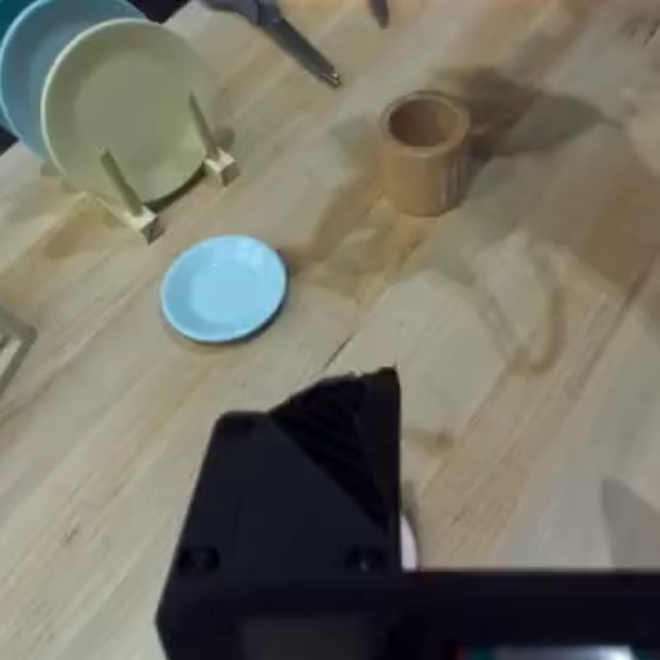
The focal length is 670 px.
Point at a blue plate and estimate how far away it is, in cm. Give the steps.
Pixel: (226, 281)
Endpoints: (162, 288), (285, 288)
Apparent size = 285 - 162 = 123 px
Actual size: about 7.8 cm
Distance = focal length * actual size / apparent size = 670 * 7.8 / 123 = 42.5 cm
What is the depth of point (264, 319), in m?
0.41
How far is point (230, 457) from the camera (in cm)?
12.7
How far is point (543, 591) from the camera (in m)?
0.10
